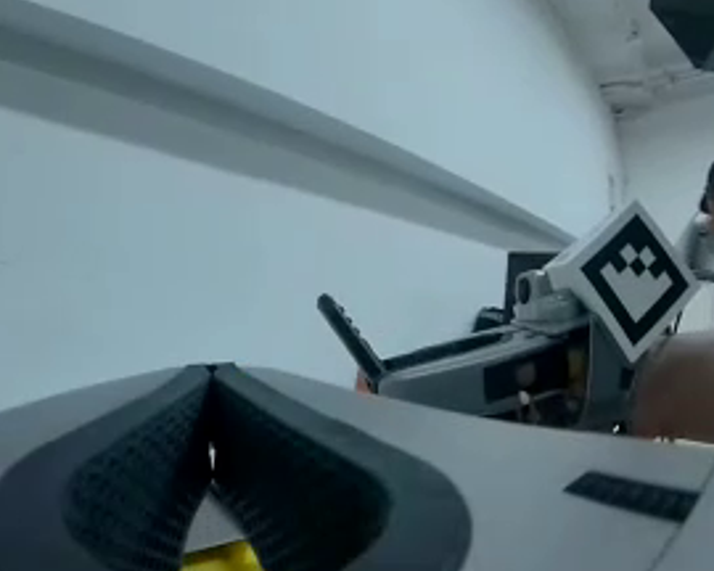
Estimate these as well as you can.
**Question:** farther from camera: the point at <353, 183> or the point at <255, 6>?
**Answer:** the point at <353, 183>

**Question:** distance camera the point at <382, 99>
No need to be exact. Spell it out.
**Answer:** forty inches

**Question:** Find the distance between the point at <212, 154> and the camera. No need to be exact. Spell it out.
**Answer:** thirty-two inches

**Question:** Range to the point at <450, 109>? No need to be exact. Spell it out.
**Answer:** fifty-one inches

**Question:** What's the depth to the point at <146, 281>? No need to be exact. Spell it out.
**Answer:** twenty-nine inches

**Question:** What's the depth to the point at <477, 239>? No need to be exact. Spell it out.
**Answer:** seventy-one inches

